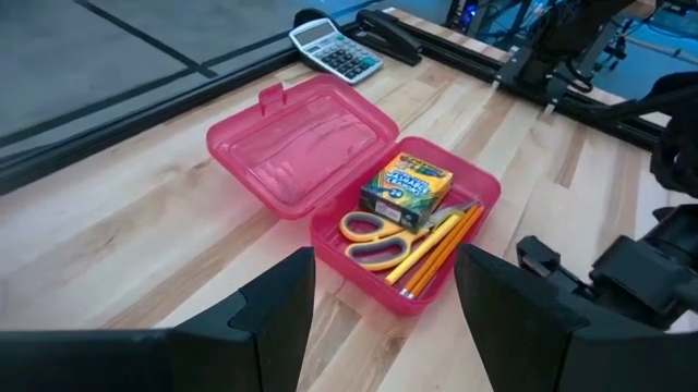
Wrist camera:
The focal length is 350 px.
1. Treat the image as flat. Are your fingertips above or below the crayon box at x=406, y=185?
below
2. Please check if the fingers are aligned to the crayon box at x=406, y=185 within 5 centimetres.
no
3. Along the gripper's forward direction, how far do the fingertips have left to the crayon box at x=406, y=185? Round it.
28 centimetres
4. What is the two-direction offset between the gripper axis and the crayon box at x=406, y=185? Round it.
5 centimetres to the right, 6 centimetres down
